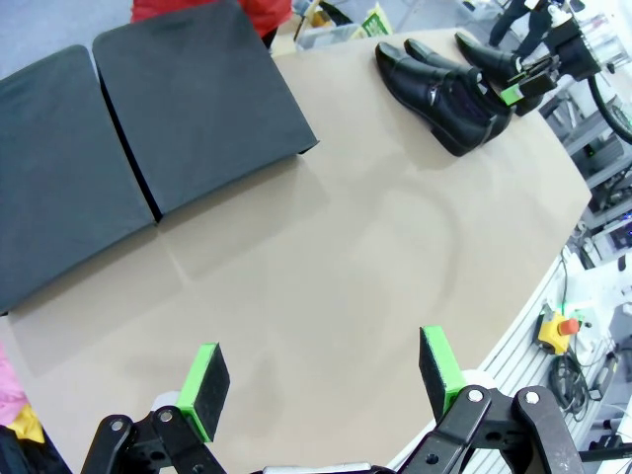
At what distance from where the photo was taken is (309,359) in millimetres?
410

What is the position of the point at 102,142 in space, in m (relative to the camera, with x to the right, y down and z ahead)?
(-0.230, -0.107, 0.328)

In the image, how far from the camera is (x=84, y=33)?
1433 millimetres

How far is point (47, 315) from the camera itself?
0.324 meters

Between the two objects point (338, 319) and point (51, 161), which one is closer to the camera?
point (51, 161)

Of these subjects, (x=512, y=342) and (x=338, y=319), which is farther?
(x=512, y=342)

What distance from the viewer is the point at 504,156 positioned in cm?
67.2

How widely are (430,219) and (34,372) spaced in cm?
58.4

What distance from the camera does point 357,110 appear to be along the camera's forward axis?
57.3 centimetres

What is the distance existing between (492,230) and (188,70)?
54.1 centimetres

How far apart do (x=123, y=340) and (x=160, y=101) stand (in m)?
0.273

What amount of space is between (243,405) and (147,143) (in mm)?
308

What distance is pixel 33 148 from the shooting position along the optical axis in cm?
29.1

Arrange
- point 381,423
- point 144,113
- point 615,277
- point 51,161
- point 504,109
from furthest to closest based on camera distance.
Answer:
point 615,277 > point 504,109 > point 381,423 > point 144,113 > point 51,161

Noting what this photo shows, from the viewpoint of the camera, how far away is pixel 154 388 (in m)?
0.342

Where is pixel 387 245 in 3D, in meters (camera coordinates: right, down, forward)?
(0.100, 0.004, 0.499)

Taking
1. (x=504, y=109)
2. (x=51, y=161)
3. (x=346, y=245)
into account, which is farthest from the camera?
(x=504, y=109)

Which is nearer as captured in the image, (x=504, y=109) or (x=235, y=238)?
(x=235, y=238)

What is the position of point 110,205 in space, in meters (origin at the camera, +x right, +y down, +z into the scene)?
(-0.213, -0.038, 0.327)

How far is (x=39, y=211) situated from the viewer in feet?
0.955

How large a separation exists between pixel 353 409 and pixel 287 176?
12.45 inches

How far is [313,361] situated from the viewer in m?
0.410

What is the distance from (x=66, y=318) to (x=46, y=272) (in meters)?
0.071
